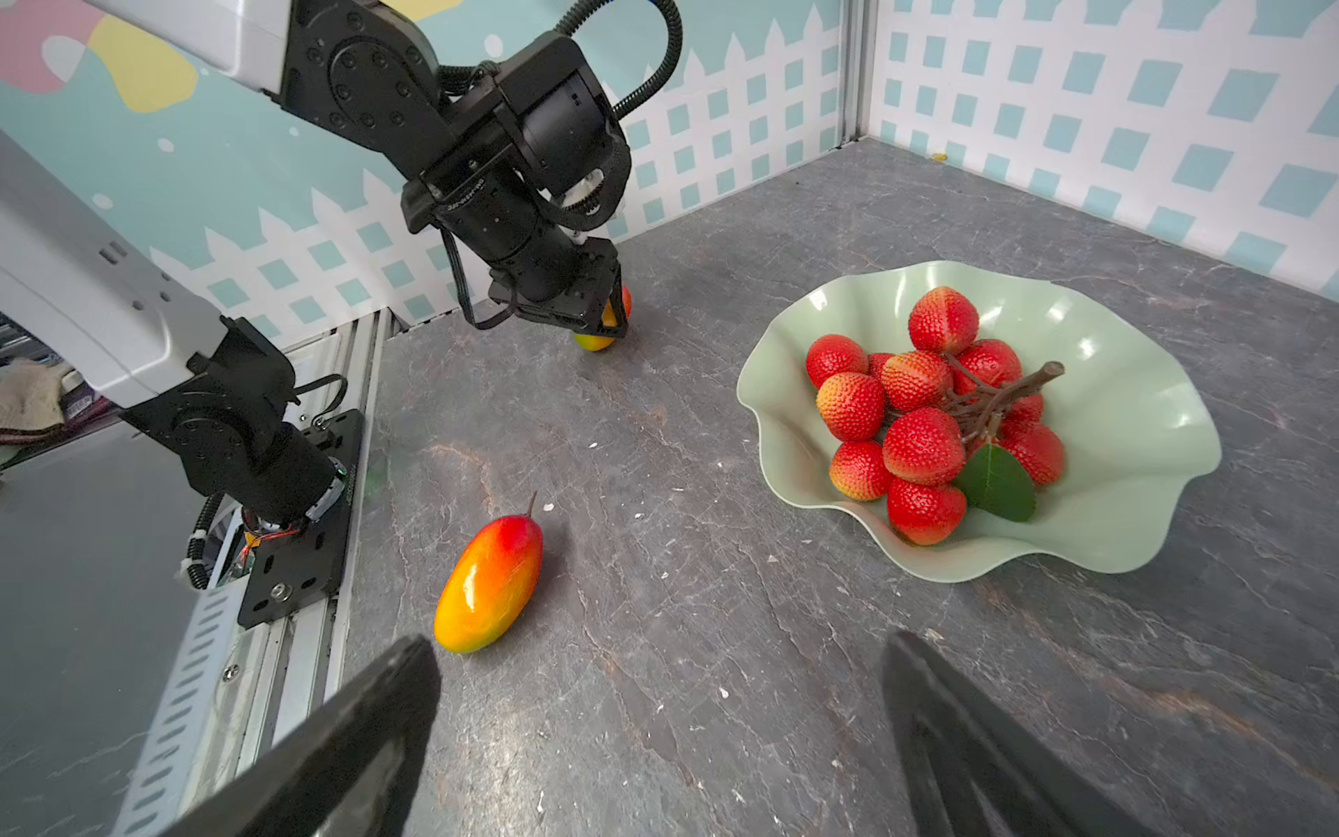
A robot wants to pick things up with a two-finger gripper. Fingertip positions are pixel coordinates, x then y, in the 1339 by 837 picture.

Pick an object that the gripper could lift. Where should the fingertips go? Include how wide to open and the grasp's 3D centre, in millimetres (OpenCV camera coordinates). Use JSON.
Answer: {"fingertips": [[458, 663], [543, 524]], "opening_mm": 90, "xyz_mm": [-98, 113, 300]}

